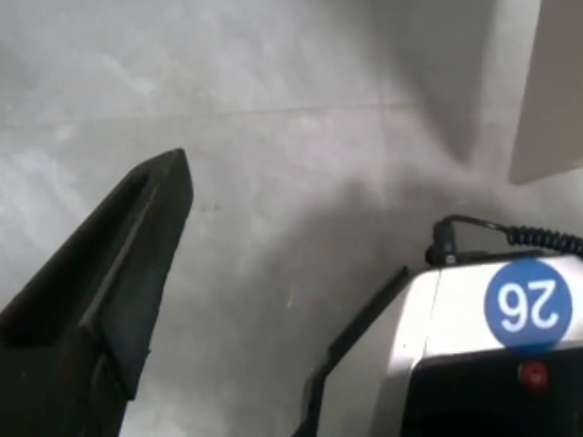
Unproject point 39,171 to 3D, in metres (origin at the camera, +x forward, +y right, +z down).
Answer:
(0.861, -0.350, -0.068)

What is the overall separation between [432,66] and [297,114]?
0.728ft

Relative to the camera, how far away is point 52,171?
2.827 feet

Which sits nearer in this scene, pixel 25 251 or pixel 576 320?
pixel 576 320

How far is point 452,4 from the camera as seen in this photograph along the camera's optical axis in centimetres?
86.8

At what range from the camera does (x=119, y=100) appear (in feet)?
2.83

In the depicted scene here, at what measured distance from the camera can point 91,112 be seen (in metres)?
0.86

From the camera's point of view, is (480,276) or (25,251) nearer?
(480,276)

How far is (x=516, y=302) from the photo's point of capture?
14.51 inches

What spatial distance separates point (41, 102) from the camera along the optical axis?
33.82 inches

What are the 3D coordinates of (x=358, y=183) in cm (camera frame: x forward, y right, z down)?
(86.8, 10.1, -5.3)

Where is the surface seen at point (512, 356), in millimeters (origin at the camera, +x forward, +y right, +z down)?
(372, 146, 91)

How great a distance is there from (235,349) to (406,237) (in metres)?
0.30

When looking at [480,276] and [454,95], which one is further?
[454,95]

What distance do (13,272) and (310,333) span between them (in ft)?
1.39

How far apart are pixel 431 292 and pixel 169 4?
66.4 cm

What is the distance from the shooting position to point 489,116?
0.87 m

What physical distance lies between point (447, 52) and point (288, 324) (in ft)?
1.57

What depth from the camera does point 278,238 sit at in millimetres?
869

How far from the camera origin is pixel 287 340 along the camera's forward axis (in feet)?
2.87

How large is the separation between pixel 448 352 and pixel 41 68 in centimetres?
72.7
